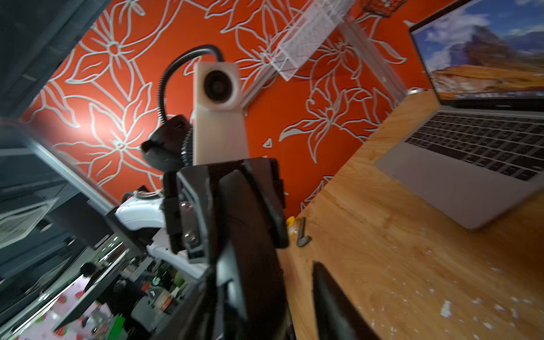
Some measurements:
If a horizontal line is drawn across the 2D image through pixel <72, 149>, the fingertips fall below it.
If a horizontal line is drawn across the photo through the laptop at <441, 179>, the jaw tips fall below it.
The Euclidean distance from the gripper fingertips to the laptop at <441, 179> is 42.7 cm.
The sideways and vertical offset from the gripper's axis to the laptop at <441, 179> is 33.1 cm to the right and 9.5 cm down.
